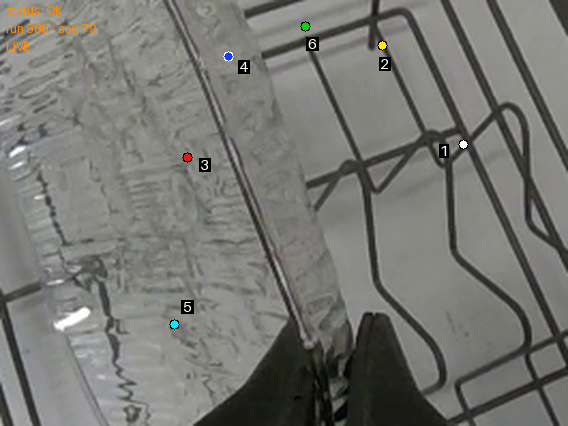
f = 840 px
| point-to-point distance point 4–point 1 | 0.25 m. |
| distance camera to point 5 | 0.20 m. |
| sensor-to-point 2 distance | 0.38 m. |
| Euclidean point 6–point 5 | 0.22 m. |
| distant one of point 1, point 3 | Point 1. |
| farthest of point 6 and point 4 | Point 6. |
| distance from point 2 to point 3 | 0.21 m. |
